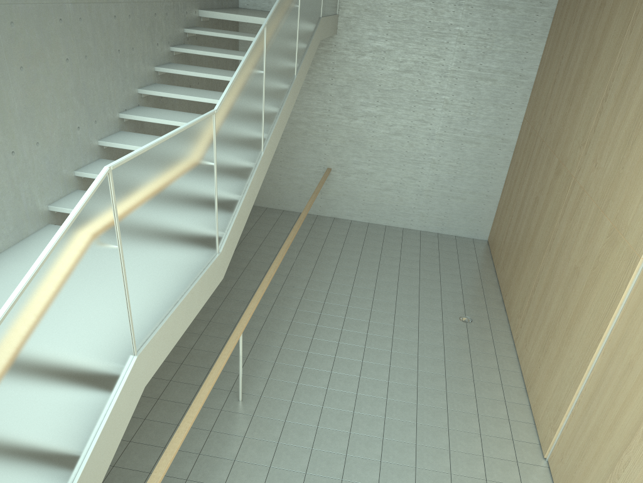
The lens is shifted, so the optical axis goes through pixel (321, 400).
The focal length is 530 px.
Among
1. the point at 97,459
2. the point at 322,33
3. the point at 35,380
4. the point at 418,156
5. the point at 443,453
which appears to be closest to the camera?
the point at 35,380

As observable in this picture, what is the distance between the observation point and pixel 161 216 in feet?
10.0

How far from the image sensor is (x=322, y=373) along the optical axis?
19.5 ft

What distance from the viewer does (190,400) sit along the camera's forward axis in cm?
535

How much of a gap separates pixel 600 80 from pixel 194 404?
5.16 metres

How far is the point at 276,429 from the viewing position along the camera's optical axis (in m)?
5.12

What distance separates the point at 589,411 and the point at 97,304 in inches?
150

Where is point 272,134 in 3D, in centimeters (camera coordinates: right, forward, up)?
(-48, 528, 264)

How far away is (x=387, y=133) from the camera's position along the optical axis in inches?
354

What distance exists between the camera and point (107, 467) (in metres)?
2.87

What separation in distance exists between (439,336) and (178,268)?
4.19 metres

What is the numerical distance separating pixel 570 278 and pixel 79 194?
4.69 meters

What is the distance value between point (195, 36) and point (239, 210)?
154 inches

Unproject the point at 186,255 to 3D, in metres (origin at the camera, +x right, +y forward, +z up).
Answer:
(-0.90, 3.56, 0.97)

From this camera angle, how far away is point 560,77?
6851mm

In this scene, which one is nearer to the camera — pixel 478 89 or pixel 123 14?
pixel 123 14

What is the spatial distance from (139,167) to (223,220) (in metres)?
1.55

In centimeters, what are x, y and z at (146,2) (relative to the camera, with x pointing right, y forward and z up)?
(-180, 550, 411)

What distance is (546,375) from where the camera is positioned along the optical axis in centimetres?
547

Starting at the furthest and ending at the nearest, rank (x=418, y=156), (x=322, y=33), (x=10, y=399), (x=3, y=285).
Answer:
(x=418, y=156), (x=322, y=33), (x=3, y=285), (x=10, y=399)

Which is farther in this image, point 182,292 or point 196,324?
point 196,324

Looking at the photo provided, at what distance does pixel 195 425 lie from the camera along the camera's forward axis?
16.6 ft

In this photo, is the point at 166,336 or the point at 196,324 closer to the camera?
the point at 166,336
